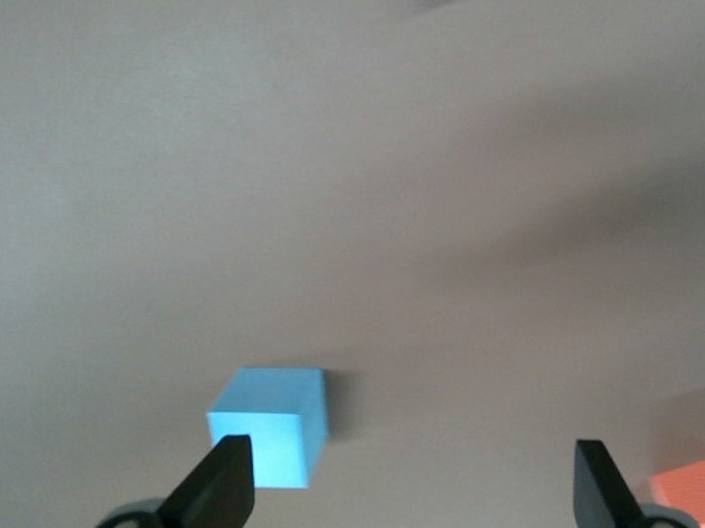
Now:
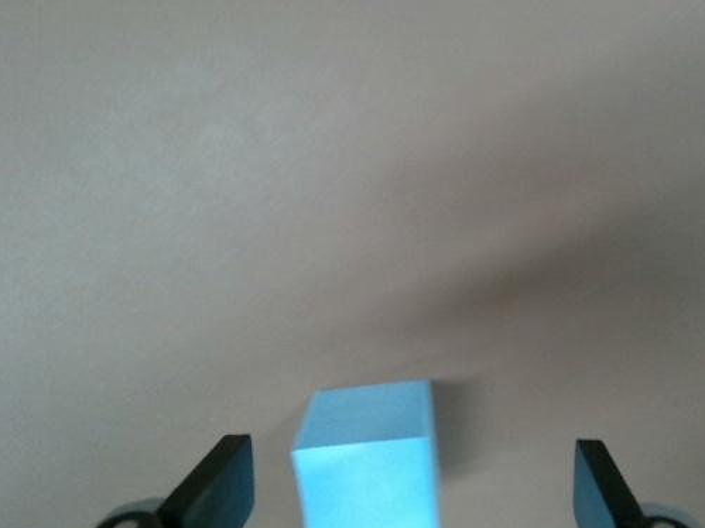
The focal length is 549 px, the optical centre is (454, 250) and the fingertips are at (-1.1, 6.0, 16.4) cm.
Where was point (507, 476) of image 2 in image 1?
[377, 443]
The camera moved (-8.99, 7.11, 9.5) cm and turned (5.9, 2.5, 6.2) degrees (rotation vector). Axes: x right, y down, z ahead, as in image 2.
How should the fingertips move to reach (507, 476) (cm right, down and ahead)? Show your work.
In image 1: (377, 443)
Lens distortion: small
Corrected for the turn = (377, 443) rotated by (-5.9, -2.5, -6.2) degrees = (374, 520)
Parallax in x = 374 - 507 = -133 px
Pixels from centre = 374 - 454 = -80 px
Depth = (focal length * move right - pixels from centre * move ahead) / parallax = (549 * (-8.99) - (-80) * 9.5) / (-133) = (-4935.51 - (-760)) / (-133) = -4175.51 / (-133) = 31.4 cm
Right of the camera = (x - centre x) * depth / focal length = (507 - 454) * 31.4 / 549 = 3.0 cm
Down from the camera = (y - centre y) * depth / focal length = (476 - 250) * 31.4 / 549 = 12.9 cm
From the fingertips = (right, down, depth) - fingertips = (3.0, 12.9, 31.4) - (-1.1, 6.0, 16.4) = (4.1, 6.9, 15.0) cm
Between the fingers? no
